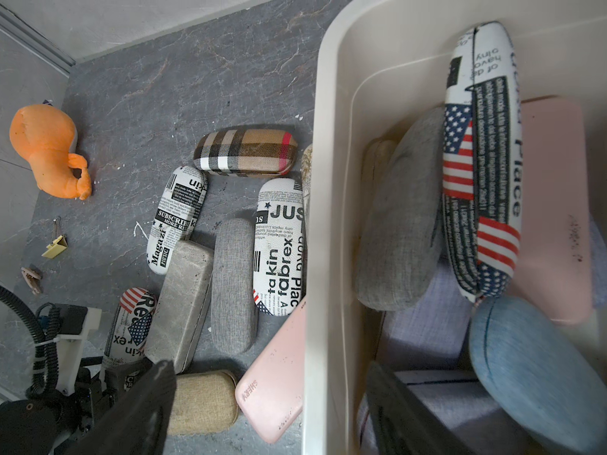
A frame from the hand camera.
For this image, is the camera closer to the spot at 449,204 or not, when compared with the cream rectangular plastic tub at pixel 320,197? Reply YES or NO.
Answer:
NO
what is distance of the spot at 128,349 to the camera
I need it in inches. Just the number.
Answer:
13.3
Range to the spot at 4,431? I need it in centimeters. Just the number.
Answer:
17.6
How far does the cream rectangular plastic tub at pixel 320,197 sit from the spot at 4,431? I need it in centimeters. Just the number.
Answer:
30.2
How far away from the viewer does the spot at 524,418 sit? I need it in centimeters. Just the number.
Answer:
16.5
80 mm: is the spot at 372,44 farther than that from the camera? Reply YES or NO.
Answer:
YES
